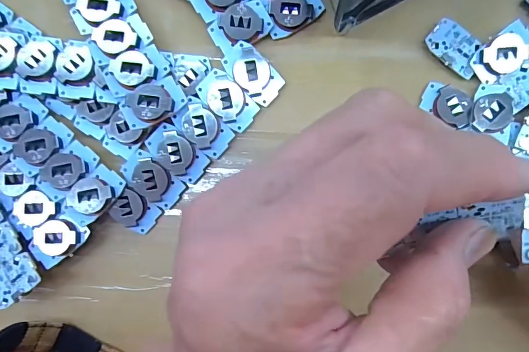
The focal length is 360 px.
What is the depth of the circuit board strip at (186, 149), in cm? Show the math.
Endpoints: (259, 52), (109, 214)
Real size ~ 10.8 cm
Apparent size = sqrt((259 - 109)**2 + (214 - 52)**2) = 221 px
Depth = focal length * real size / apparent size = 360 * 10.8 / 221 = 17.6 cm
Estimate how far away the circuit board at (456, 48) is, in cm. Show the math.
Endpoints: (426, 35), (473, 75)
Real size ~ 3.0 cm
Apparent size = sqrt((473 - 426)**2 + (75 - 35)**2) = 62 px
Depth = focal length * real size / apparent size = 360 * 3.0 / 62 = 17.4 cm
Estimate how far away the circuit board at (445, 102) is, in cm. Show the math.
Endpoints: (422, 93), (471, 115)
Real size ~ 2.7 cm
Apparent size = sqrt((471 - 422)**2 + (115 - 93)**2) = 54 px
Depth = focal length * real size / apparent size = 360 * 2.7 / 54 = 18.0 cm
